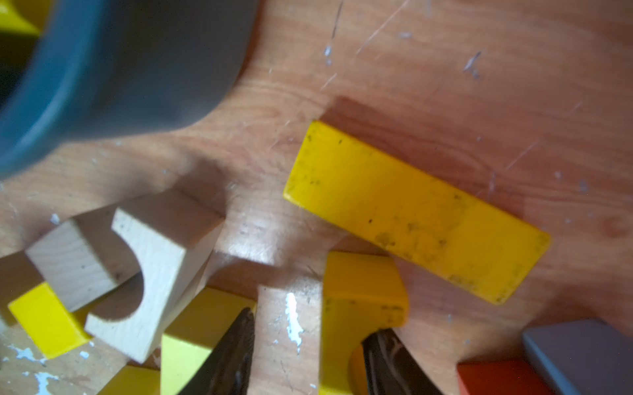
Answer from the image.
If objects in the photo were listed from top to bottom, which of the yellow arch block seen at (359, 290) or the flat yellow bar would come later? the yellow arch block
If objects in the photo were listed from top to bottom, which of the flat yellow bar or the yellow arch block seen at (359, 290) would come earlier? the flat yellow bar
